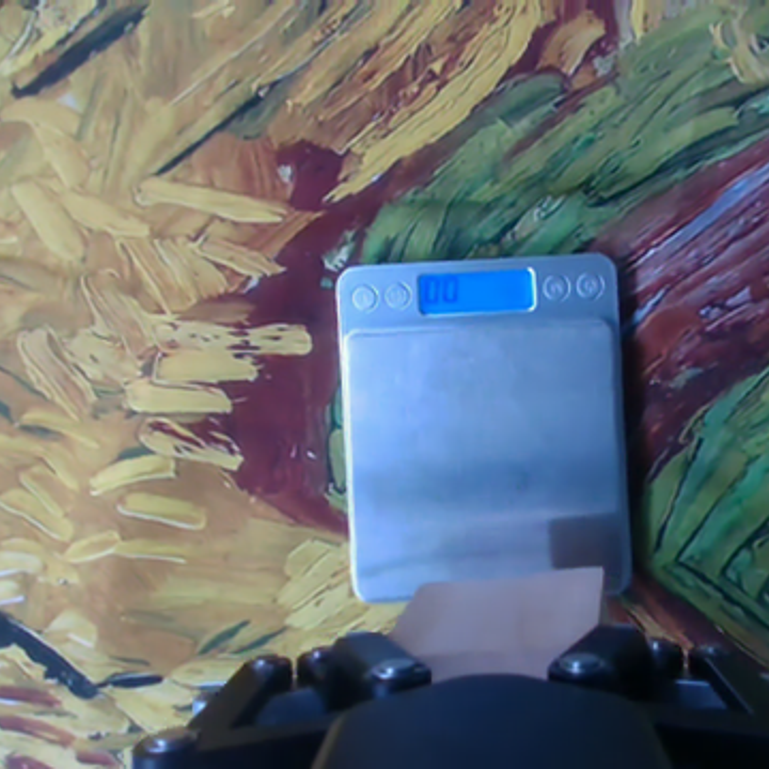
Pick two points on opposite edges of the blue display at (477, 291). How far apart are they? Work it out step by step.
Real size ≈ 4.1 cm
Edge pixels: (419, 295), (532, 289)
Apparent size = √((532 - 419)² + (295 - 289)²) = 113 px
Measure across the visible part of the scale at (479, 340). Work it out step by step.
Real size ≈ 9.8 cm
Edge pixels: (346, 436), (619, 422)
Apparent size = √((619 - 346)² + (436 - 422)²) = 273 px
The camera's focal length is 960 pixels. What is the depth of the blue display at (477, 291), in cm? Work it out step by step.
Depth = focal length · real size / apparent size = 960 · 4.1 / 113 = 34.8 cm
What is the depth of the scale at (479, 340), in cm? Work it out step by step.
Depth = focal length · real size / apparent size = 960 · 9.8 / 273 = 34.5 cm
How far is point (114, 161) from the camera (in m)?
0.36
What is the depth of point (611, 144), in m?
0.35
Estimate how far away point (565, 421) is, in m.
0.34
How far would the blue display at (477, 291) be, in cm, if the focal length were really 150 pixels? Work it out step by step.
Depth = focal length · real size / apparent size = 150 · 4.1 / 113 = 5.4 cm
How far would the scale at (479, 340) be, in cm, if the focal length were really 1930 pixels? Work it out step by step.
Depth = focal length · real size / apparent size = 1930 · 9.8 / 273 = 69.3 cm
